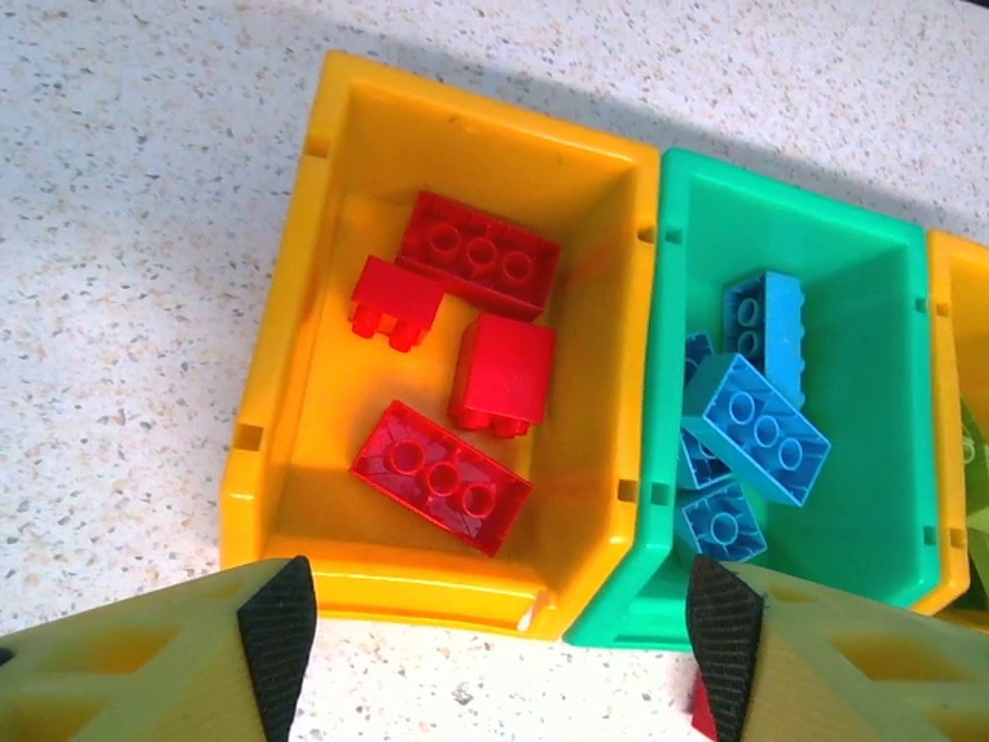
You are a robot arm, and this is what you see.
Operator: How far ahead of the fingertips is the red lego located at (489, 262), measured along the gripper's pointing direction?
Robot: ~0.178 meters.
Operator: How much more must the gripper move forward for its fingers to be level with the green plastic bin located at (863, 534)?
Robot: ~0.116 meters.
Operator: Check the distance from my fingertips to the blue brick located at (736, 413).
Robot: ~0.182 meters.
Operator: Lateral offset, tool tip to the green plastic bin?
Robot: Right: 0.143 meters.
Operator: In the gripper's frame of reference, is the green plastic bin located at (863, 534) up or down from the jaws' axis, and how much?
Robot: Down: 0.092 meters.
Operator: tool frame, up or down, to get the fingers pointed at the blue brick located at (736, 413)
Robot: Down.
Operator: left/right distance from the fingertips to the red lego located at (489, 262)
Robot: Left: 0.007 meters.
